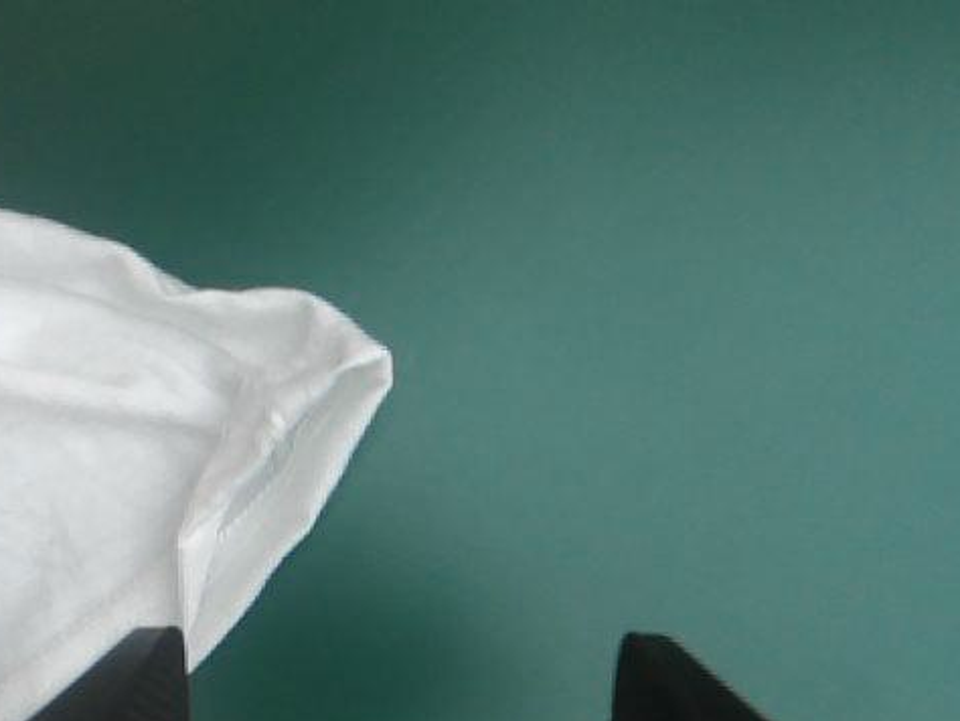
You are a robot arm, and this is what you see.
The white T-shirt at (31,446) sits 12 cm from the gripper's fingertips.
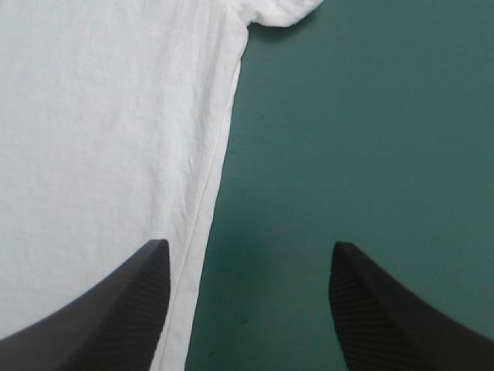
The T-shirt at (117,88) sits 22 cm from the gripper's fingertips.
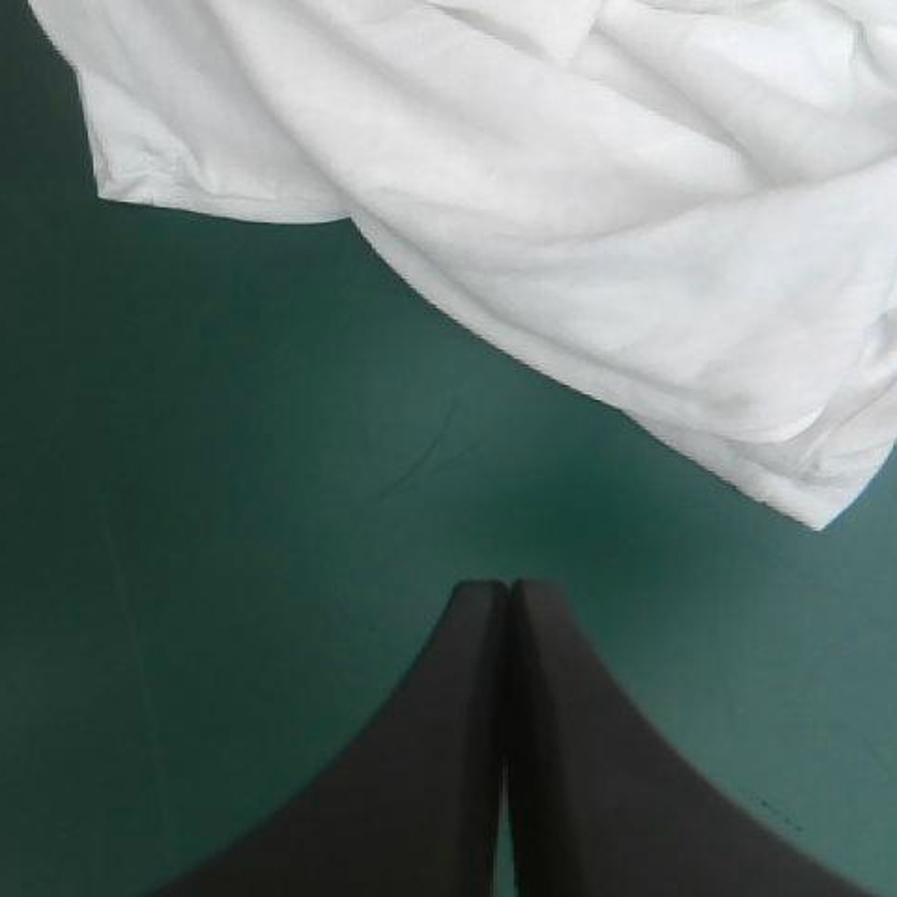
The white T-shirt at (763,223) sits 15 cm from the gripper's fingertips.
